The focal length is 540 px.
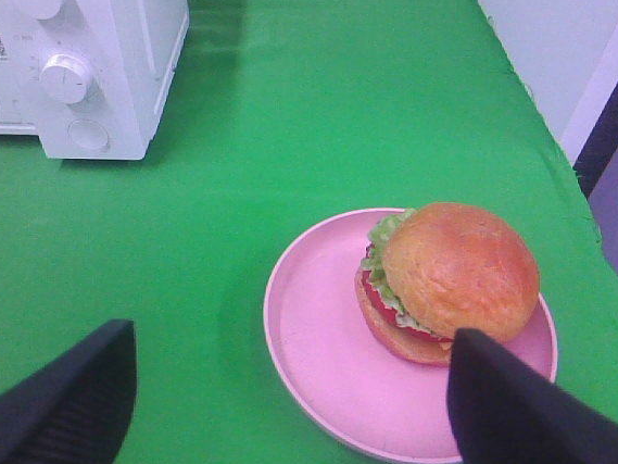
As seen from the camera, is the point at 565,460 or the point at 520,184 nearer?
the point at 565,460

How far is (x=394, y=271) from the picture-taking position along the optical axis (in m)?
0.35

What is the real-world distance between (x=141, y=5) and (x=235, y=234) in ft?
0.74

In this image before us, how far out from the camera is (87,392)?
0.297ft

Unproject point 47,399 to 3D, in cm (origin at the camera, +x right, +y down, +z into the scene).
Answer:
(-3.9, 2.5, 8.1)

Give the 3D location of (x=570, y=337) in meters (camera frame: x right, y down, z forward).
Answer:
(0.193, 0.078, 0.410)

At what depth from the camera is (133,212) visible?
0.49 meters

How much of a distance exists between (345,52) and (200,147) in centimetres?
25.1

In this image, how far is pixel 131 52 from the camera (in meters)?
0.47

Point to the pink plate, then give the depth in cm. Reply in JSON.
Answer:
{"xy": [320, 349], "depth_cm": 38.8}

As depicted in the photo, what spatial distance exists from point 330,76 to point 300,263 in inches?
12.14

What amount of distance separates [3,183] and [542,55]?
0.57 meters

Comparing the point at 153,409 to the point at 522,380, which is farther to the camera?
the point at 153,409

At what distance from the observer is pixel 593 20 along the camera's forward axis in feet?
1.68

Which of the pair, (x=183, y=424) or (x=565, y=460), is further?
(x=183, y=424)

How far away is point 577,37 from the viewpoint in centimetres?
53.7

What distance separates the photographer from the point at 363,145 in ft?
1.84

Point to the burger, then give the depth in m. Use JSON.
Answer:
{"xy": [450, 279], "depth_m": 0.331}

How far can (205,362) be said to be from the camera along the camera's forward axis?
38.7 centimetres
